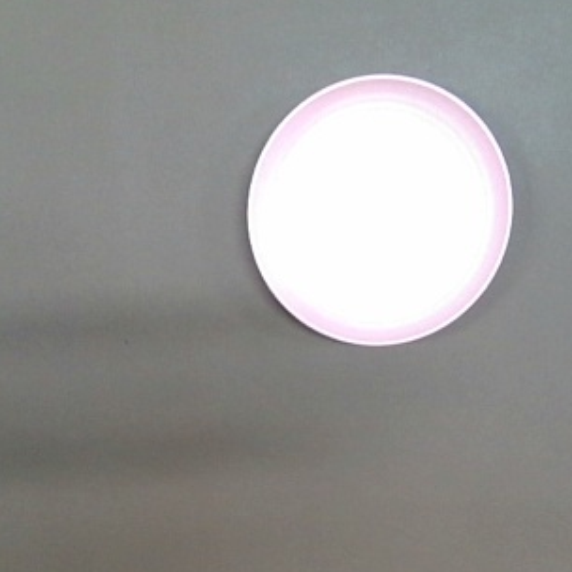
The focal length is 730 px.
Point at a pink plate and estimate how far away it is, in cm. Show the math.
Position in the image: (382, 202)
Opposite edges: (284, 305), (474, 115)
Span in pixels = sqrt((474 - 284)^2 + (305 - 115)^2) = 269 px
Actual span ≈ 19.6 cm
Distance from the camera = focal length * actual span / span in pixels = 730 * 19.6 / 269 = 53.2 cm
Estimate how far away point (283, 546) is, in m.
0.638
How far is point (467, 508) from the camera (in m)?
0.622
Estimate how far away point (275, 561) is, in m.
0.643
